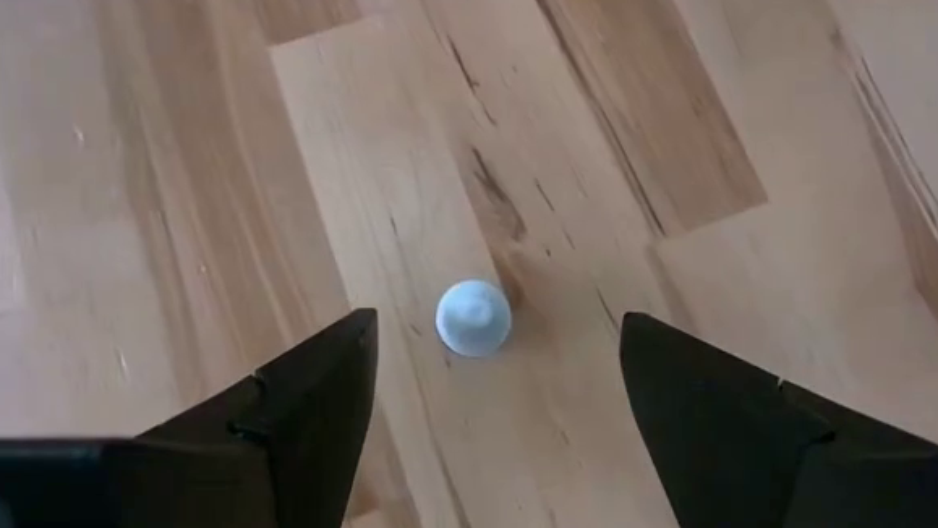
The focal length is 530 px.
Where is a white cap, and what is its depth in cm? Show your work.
Pixel: (475, 315)
Edges: (473, 281), (473, 357)
Span in the image = 357 - 281 = 76 px
True span ≈ 1.7 cm
Depth = focal length * true span / span in the image = 530 * 1.7 / 76 = 11.9 cm
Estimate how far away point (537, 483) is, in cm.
14.6
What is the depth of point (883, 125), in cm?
16.7
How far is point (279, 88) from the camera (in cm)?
16.6
